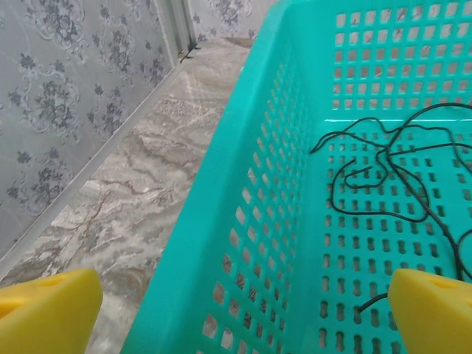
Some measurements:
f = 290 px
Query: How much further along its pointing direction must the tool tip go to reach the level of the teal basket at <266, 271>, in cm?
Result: Roughly 3.4 centimetres
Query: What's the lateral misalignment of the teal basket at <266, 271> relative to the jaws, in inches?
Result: Right 0.4 inches
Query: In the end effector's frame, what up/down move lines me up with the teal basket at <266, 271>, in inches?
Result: Down 1.0 inches
